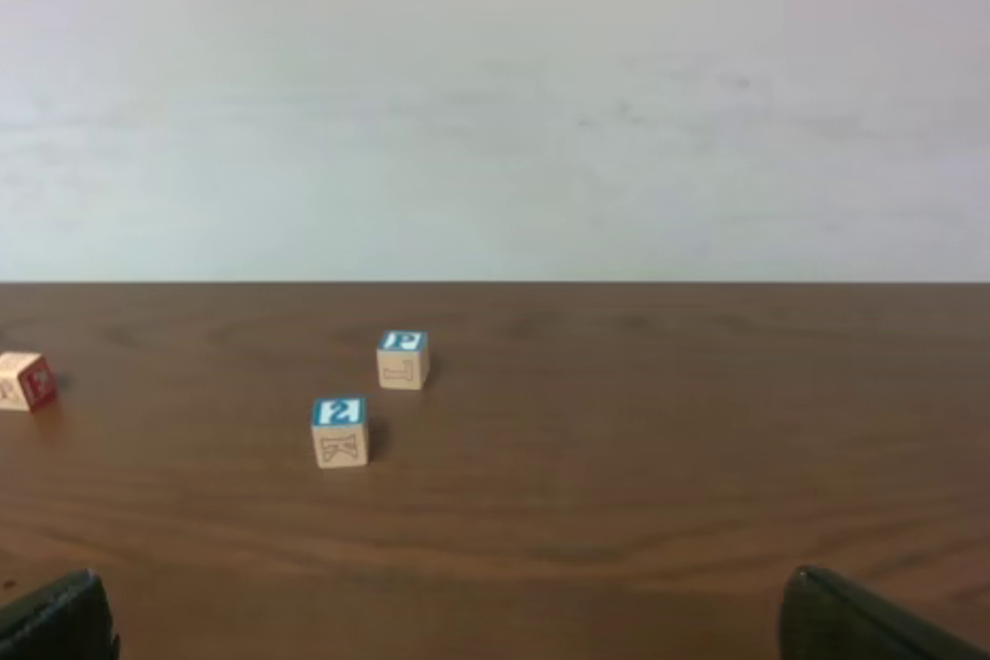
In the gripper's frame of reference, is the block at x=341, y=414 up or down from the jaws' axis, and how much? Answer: Shift 11.9 cm down.
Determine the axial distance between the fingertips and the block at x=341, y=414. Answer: Approx. 28.3 cm.
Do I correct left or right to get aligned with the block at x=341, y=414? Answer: Left, that's it.
